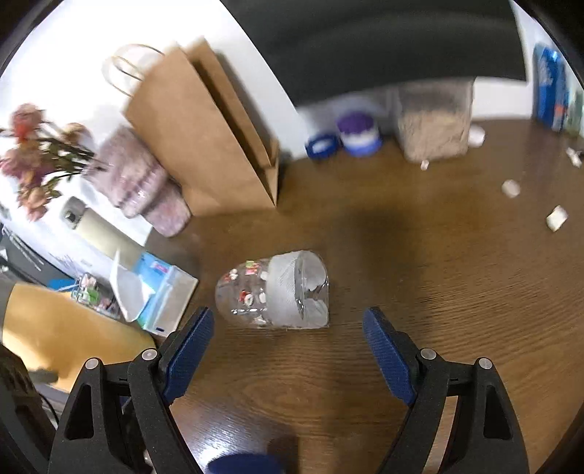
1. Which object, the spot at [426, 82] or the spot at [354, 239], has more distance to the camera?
the spot at [354, 239]
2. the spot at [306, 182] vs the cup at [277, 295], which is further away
the spot at [306, 182]
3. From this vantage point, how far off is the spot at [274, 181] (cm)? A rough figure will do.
31 cm
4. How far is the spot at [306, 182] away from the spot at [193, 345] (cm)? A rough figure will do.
27 cm
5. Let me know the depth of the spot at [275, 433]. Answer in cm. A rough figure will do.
15 cm
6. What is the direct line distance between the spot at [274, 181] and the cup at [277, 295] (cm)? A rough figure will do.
20 cm
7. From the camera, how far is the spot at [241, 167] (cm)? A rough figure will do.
27 cm
